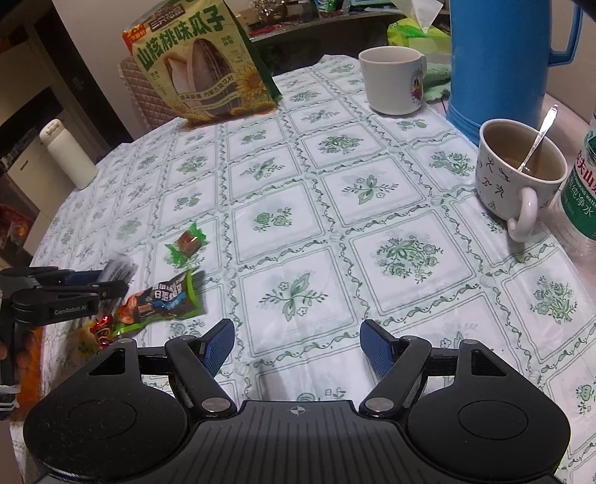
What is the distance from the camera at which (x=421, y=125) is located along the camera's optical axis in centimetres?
30.0

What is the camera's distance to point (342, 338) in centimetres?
19.1

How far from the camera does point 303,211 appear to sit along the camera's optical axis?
0.873ft

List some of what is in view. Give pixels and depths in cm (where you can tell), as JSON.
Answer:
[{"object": "blue thermos", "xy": [499, 63], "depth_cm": 17.2}, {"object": "spoon", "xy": [539, 137]}, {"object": "water bottle", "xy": [583, 186]}, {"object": "white mug", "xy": [393, 80], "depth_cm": 27.5}, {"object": "red-wrapped candy", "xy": [102, 328], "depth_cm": 23.6}, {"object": "big sunflower-seed bag", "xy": [205, 63], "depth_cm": 33.1}]

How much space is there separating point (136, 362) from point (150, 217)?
0.312m

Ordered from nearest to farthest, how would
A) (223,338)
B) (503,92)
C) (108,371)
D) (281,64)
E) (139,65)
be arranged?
(108,371)
(223,338)
(503,92)
(139,65)
(281,64)

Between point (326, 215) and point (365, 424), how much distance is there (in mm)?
219

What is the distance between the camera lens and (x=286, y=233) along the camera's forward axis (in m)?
0.257

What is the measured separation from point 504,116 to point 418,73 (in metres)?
0.120

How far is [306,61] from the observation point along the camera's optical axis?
1030 mm

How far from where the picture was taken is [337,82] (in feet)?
1.385

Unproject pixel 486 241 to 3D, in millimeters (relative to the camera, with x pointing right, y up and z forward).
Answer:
(159, 13, 196)

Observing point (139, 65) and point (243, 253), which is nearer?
point (243, 253)

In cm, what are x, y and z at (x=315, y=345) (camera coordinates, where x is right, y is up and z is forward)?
(1.3, -6.3, 19.3)

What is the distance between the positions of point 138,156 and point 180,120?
0.395ft

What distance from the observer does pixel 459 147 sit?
261 millimetres

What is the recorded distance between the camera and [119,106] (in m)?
1.058

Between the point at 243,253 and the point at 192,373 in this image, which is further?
the point at 243,253
